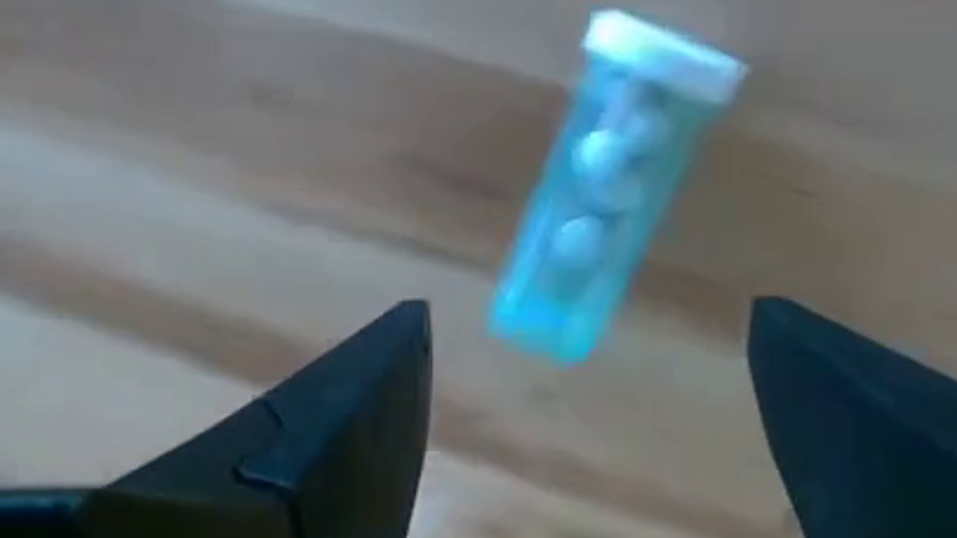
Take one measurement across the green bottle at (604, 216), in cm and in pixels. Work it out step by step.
Actual size ≈ 7.2 cm
Edge pixels: (552, 358), (673, 32)
Size in pixels = sqrt((673 - 552)^2 + (358 - 32)^2) = 348 px
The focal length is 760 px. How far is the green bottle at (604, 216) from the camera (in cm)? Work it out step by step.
Depth = focal length * actual size / size in pixels = 760 * 7.2 / 348 = 15.7 cm
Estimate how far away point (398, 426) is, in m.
0.084
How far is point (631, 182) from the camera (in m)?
0.152
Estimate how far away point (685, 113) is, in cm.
14.8
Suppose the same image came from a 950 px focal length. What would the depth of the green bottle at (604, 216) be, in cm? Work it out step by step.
Depth = focal length * actual size / size in pixels = 950 * 7.2 / 348 = 19.7 cm
